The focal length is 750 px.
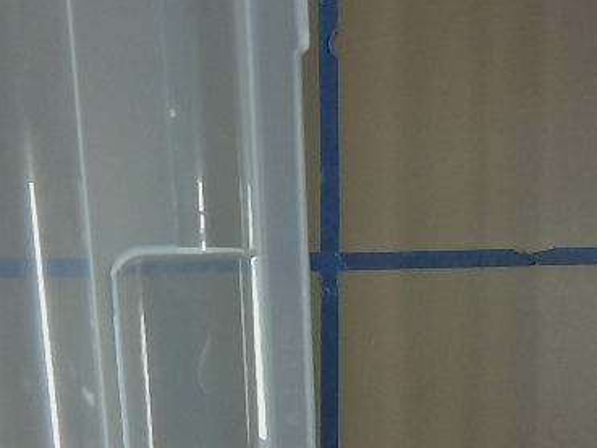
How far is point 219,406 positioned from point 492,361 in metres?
0.15

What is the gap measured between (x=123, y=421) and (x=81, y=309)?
6.5 cm

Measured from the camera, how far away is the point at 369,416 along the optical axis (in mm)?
417

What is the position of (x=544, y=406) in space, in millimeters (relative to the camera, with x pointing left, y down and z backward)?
(-142, 106, -425)

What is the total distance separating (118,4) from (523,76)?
209 mm

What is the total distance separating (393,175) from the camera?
0.40m

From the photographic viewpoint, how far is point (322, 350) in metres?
0.41

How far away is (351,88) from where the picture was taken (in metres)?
0.39

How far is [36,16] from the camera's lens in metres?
0.37

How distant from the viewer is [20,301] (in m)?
0.39

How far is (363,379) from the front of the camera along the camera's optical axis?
16.29 inches

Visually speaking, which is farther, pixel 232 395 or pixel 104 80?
pixel 232 395

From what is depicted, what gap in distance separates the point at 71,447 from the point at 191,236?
0.431ft

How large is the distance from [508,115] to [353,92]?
8.5cm

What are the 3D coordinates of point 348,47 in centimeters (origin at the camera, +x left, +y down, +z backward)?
(-2.6, -9.0, -38.7)

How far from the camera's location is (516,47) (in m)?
0.39

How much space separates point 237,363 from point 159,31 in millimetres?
176

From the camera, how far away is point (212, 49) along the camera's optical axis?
1.255 ft

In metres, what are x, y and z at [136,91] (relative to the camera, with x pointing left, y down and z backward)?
(0.080, -0.066, -0.383)

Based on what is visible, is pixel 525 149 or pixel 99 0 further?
pixel 525 149
